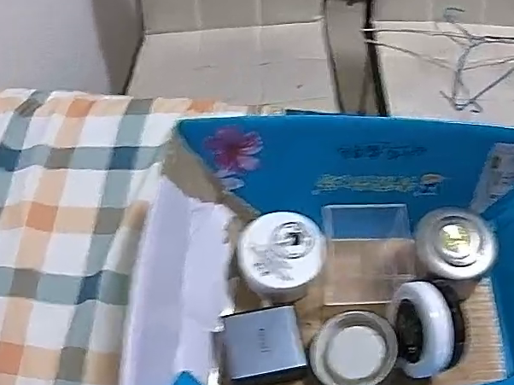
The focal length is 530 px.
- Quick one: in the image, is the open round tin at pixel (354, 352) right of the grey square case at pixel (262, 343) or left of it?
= right
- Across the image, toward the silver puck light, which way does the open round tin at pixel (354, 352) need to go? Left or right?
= right
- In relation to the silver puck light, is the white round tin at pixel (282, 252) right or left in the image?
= left
